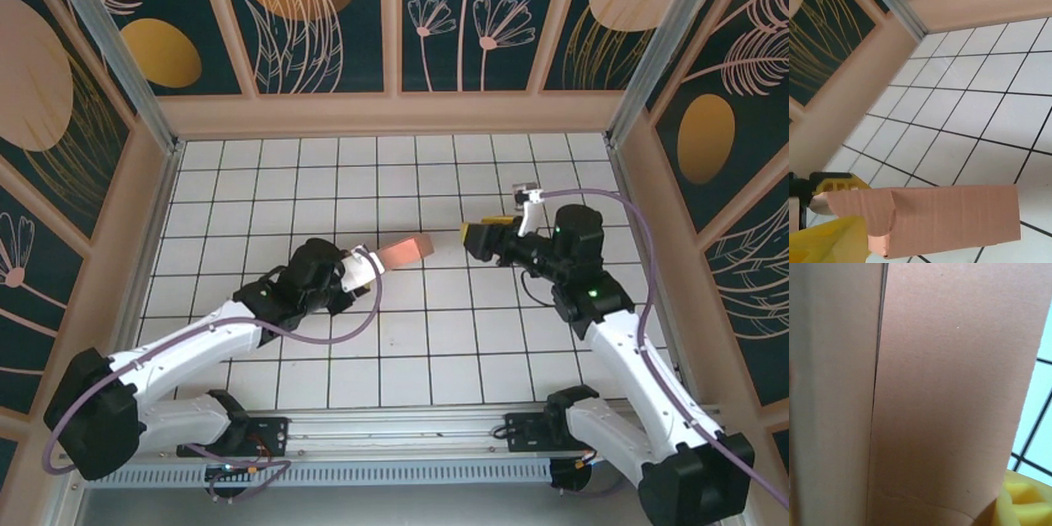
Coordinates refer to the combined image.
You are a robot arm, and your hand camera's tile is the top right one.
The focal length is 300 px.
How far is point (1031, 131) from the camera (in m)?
0.447
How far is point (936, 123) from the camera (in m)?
0.592
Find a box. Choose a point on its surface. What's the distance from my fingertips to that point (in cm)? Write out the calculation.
Where the fingertips would meet: at (959, 229), depth: about 9.3 cm
Box: at (945, 218), depth: about 19.3 cm
Forward = object depth - fingertip depth = 19.3 - 9.3 = 10.0 cm
Right of the fingertips: about -0.7 cm
Down from the fingertips: about 3.0 cm
Distance = sqrt(forward^2 + right^2 + down^2) = sqrt(10.0^2 + (-0.7)^2 + 3.0^2) = 10.5 cm
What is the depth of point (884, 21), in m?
0.878
